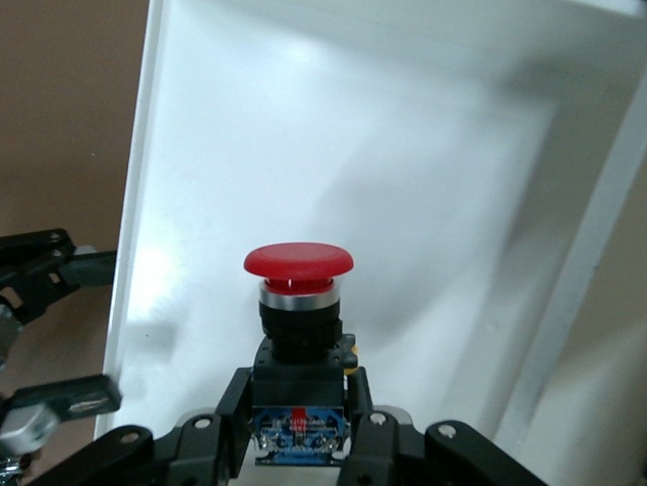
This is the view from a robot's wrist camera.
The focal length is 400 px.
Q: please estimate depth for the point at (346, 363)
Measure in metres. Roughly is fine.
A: Roughly 0.14 m.
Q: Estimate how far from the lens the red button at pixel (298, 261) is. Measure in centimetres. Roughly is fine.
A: Roughly 14 cm.
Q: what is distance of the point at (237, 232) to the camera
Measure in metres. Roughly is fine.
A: Roughly 0.26 m.
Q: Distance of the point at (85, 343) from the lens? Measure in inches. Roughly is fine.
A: Roughly 15 in.
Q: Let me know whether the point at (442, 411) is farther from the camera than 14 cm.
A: Yes.
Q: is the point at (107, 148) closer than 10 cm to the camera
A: No.
